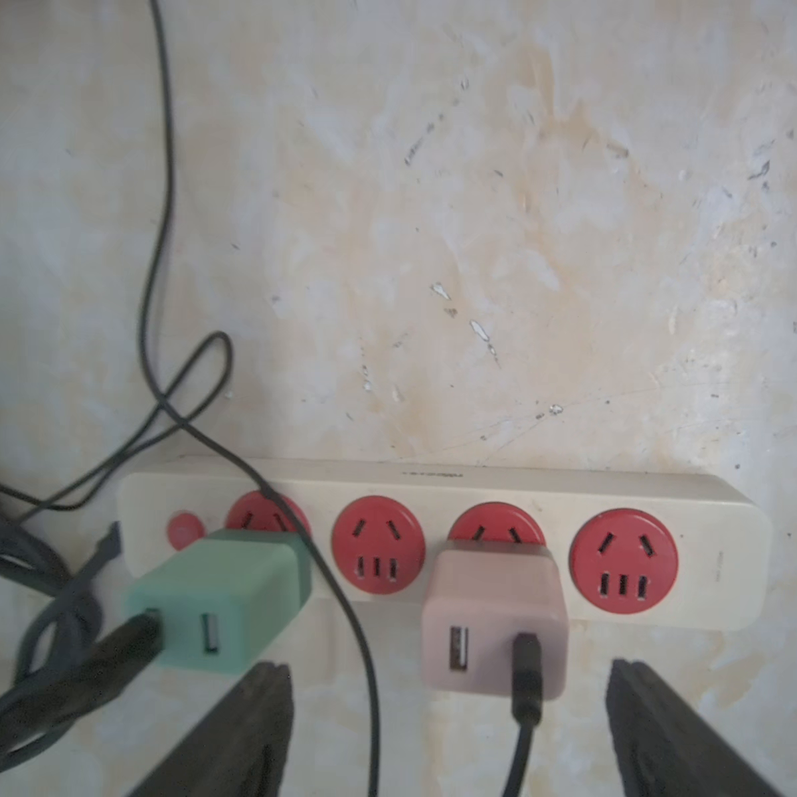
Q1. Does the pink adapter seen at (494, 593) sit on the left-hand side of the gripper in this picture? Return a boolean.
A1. False

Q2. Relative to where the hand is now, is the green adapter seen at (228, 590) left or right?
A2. Left.

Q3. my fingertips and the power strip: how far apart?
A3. ~13.1 cm.

